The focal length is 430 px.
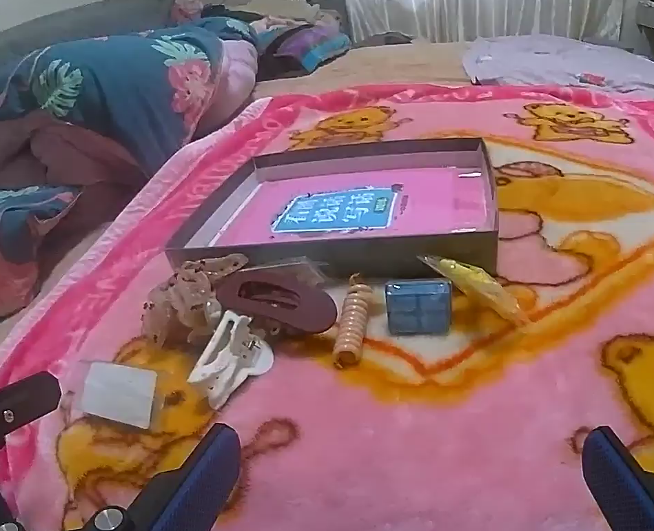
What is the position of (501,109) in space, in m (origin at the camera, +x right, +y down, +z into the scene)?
(0.292, -0.283, 0.665)

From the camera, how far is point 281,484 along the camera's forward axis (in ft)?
0.675

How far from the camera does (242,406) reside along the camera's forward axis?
0.253 m

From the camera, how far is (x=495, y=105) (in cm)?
68.0

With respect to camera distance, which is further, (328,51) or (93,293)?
(328,51)

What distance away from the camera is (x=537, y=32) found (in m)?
2.267

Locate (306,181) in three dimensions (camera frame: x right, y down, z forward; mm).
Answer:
(-29, -108, 541)

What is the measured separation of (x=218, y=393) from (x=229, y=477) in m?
0.161

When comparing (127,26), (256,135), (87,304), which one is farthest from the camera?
(127,26)

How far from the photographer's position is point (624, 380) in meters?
0.201

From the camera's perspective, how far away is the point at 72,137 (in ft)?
1.986

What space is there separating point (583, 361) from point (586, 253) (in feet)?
0.427

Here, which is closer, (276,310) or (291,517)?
(291,517)

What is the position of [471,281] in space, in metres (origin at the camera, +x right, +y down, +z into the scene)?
(0.093, 0.009, 0.262)

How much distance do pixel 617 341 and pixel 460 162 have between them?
1.037ft

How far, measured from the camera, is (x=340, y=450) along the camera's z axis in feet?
0.702

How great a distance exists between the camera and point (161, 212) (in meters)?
0.588

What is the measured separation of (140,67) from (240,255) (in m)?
0.495

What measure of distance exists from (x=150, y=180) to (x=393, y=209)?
43.9 centimetres

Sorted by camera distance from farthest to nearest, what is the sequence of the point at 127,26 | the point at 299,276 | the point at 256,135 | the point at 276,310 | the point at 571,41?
the point at 127,26 > the point at 571,41 > the point at 256,135 > the point at 299,276 > the point at 276,310

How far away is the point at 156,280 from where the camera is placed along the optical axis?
1.392 feet

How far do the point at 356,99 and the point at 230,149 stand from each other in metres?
0.273

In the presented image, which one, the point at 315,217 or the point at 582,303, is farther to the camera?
the point at 315,217
